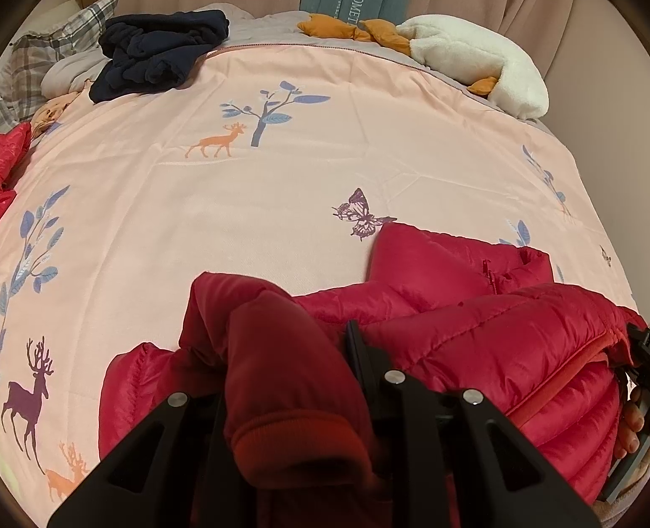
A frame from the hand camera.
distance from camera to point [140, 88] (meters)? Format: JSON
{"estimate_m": 0.31}
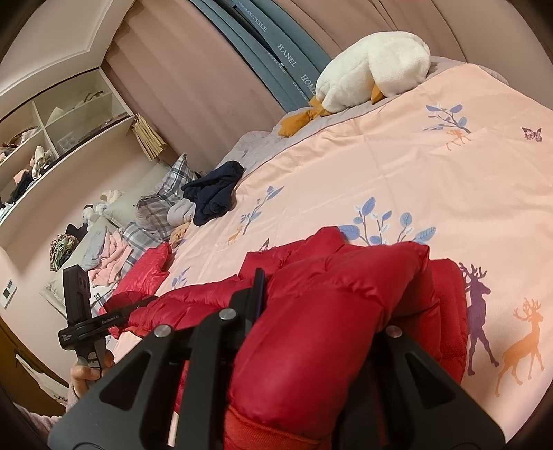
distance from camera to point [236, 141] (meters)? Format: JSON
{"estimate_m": 1.53}
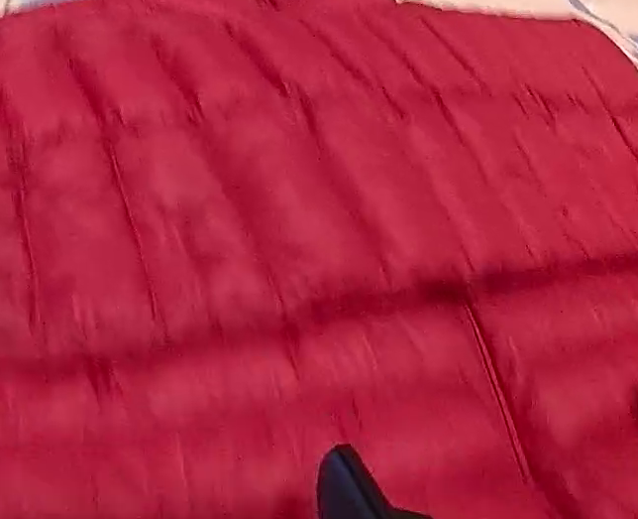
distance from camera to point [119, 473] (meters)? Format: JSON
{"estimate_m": 0.14}
